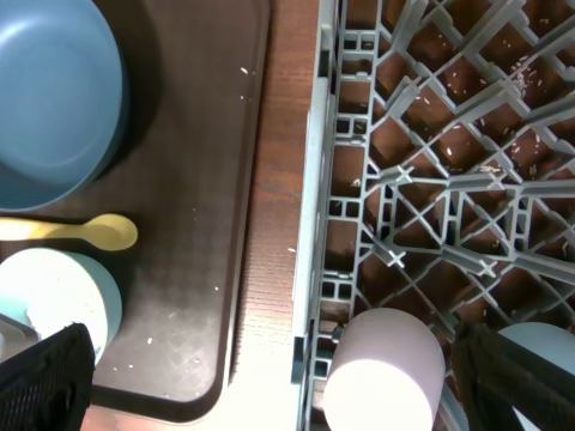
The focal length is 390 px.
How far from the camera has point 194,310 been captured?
1.141 feet

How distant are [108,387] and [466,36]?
0.428 metres

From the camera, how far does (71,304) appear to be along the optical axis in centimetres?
34.9

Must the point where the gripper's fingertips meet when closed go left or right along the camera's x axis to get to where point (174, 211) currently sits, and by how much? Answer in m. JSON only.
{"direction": "left", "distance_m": 0.097}

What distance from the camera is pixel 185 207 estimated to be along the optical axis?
345 millimetres

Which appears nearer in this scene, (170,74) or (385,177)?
(385,177)

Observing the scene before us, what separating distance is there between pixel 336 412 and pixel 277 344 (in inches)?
5.22

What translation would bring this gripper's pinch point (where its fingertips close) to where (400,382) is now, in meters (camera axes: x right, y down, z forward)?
(0.064, 0.053, 0.111)

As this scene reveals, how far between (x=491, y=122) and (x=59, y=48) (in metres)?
0.386

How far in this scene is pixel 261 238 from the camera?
1.121ft

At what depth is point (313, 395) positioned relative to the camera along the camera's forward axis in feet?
1.061

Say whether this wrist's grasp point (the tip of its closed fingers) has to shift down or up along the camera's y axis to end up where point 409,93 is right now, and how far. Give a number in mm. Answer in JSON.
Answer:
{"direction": "up", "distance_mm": 108}

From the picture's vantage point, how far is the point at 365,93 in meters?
0.318

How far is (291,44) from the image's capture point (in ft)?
1.090

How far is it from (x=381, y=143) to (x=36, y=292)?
33.9cm

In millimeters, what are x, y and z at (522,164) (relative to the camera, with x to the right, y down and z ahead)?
(182, -39, 310)

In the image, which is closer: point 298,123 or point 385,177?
point 385,177

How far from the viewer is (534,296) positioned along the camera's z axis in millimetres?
311

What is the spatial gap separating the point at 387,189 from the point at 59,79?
0.317 meters

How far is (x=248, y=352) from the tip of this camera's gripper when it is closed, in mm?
269

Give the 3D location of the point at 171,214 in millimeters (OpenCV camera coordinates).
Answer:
(-105, 0, 347)

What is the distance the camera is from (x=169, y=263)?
34.9 cm

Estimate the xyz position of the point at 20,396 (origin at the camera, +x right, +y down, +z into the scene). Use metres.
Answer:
(-0.045, 0.031, 0.063)

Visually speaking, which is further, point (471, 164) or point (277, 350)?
point (277, 350)

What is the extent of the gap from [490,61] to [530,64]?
27mm
